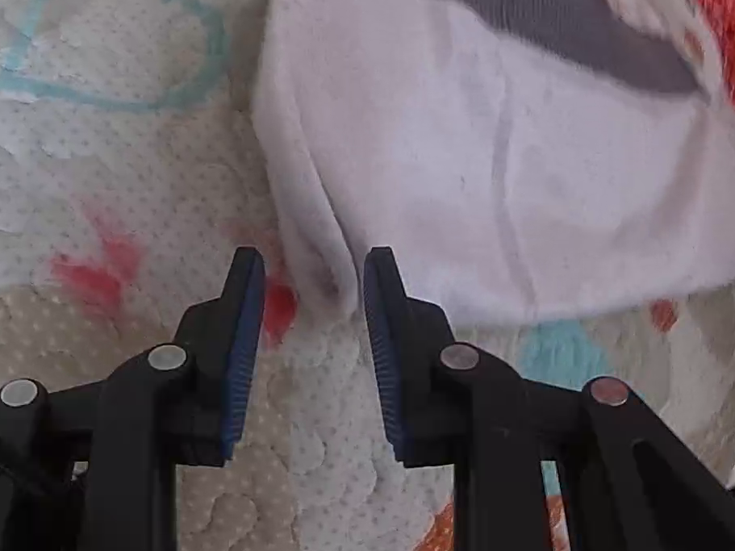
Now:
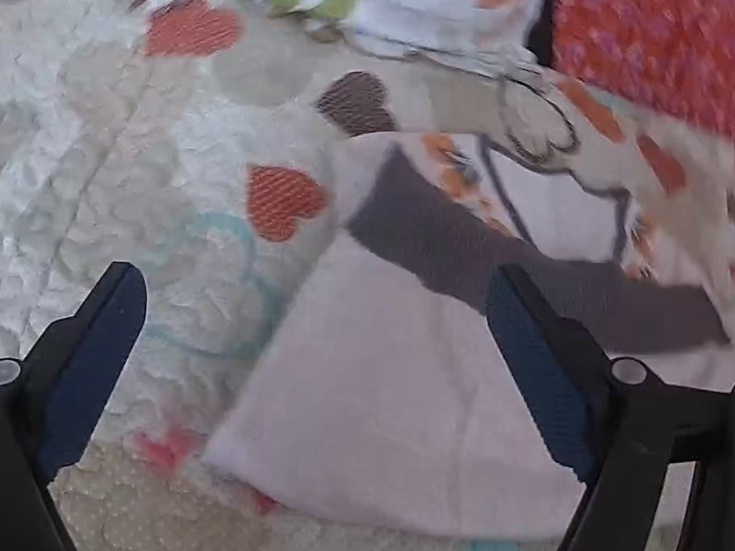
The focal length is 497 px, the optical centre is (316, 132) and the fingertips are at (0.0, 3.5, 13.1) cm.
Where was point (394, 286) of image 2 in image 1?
out of view
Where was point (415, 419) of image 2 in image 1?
[448, 162]
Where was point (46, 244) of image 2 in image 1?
out of view
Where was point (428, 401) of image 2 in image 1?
[457, 137]
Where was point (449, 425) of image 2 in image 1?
[489, 168]
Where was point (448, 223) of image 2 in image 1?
out of view
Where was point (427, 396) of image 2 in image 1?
[453, 130]
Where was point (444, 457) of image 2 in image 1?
[494, 213]
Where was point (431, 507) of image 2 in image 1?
[498, 287]
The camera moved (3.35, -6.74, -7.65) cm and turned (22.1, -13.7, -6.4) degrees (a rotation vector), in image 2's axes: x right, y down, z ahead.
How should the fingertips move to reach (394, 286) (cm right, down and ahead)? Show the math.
Same point in image 1: out of view, so can't triangulate
Estimated depth ≈ 27.5 cm
Right of the camera ≈ 4.5 cm
Down from the camera ≈ 8.9 cm
From the fingertips = (right, down, depth) - fingertips = (4.5, 8.9, 27.5) - (0.0, 3.5, 13.1) = (4.5, 5.4, 14.4) cm
Between the fingers? no
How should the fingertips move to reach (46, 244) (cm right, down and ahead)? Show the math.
Same point in image 1: out of view, so can't triangulate
Estimated depth ≈ 25.1 cm
Right of the camera ≈ -15.6 cm
Down from the camera ≈ 6.4 cm
From the fingertips = (right, down, depth) - fingertips = (-15.6, 6.4, 25.1) - (0.0, 3.5, 13.1) = (-15.6, 2.9, 12.0) cm
Between the fingers? no
